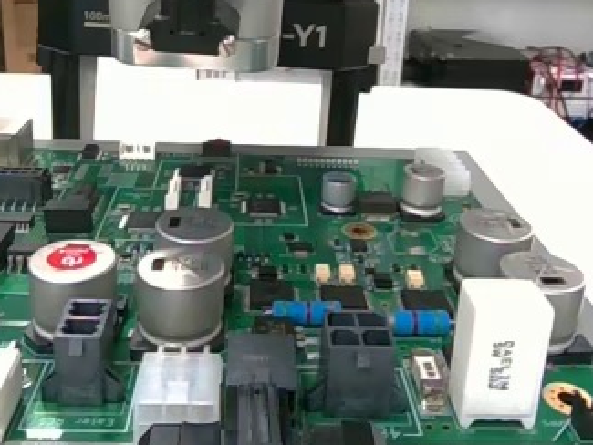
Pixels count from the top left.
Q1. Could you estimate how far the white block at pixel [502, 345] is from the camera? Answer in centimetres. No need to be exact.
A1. Approximately 14 centimetres.

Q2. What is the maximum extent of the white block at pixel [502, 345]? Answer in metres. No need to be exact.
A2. Approximately 0.03 metres.

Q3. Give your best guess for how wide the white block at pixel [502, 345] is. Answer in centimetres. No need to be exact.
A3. Approximately 2 centimetres.

